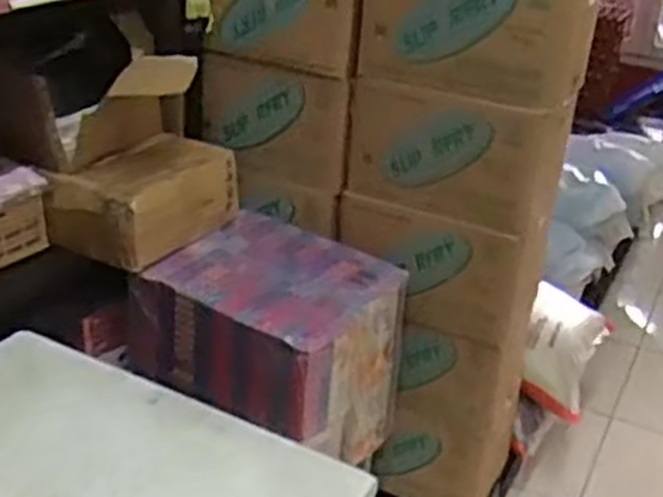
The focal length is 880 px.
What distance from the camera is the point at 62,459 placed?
108.4cm

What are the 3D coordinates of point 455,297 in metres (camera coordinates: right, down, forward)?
(0.244, 0.096, 1.719)

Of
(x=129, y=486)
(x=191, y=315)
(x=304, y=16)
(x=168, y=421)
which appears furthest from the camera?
(x=304, y=16)

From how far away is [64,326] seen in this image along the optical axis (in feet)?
5.504

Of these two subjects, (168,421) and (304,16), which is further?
(304,16)

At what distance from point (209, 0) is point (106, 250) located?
1.740ft

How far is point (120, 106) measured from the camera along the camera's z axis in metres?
1.610

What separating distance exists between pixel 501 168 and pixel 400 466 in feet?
2.296

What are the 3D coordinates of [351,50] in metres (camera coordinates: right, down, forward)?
(0.038, -0.375, 1.665)

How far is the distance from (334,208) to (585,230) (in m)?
1.294

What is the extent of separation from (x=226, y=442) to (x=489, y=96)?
0.791 meters

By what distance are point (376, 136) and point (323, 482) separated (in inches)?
31.50

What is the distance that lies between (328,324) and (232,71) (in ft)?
2.050

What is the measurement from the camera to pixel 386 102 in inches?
65.85

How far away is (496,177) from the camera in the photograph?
5.251 feet

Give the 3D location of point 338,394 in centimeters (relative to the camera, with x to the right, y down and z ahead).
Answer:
(1.2, 24.9, 150.1)

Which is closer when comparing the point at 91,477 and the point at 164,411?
the point at 91,477

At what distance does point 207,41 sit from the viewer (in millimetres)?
1774

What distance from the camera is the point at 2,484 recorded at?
3.446ft

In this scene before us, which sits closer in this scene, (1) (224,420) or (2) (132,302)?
(1) (224,420)

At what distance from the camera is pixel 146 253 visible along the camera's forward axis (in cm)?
157.7

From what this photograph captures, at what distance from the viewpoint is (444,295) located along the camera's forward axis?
1.727 m

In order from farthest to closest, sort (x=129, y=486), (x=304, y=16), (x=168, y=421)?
(x=304, y=16), (x=168, y=421), (x=129, y=486)
